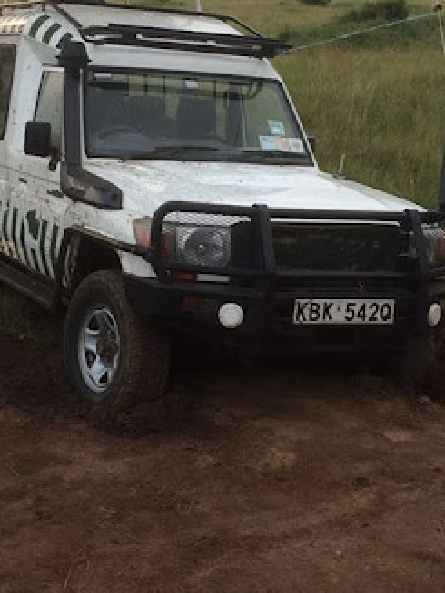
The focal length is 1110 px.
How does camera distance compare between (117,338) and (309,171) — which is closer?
(117,338)

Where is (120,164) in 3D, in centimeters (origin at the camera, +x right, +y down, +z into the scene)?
(-53, -69, 574)

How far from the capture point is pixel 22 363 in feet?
20.0

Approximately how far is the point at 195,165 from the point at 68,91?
0.82 m

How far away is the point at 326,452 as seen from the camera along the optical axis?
4.87 m

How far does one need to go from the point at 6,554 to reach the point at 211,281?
59.2 inches

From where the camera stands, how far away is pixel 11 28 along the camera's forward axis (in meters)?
6.89

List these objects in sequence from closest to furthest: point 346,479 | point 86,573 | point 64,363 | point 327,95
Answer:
point 86,573 → point 346,479 → point 64,363 → point 327,95

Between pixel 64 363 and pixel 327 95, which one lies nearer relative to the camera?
pixel 64 363

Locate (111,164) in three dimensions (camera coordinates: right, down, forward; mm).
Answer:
(-574, -686, 5726)

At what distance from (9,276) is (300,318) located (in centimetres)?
238

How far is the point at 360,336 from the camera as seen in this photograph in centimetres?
507

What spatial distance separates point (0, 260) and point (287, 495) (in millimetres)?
3193

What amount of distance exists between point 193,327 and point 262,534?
43.0 inches

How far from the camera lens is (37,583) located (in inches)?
150

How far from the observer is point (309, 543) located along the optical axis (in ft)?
13.4

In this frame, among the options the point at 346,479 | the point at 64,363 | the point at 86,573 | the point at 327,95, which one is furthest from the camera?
the point at 327,95

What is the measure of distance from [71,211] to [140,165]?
17.0 inches

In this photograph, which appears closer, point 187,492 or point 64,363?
point 187,492

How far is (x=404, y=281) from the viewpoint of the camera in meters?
5.08

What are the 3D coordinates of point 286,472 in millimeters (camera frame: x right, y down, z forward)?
(260, 719, 4669)

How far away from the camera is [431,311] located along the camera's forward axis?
515cm

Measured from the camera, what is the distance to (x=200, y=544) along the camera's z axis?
405cm
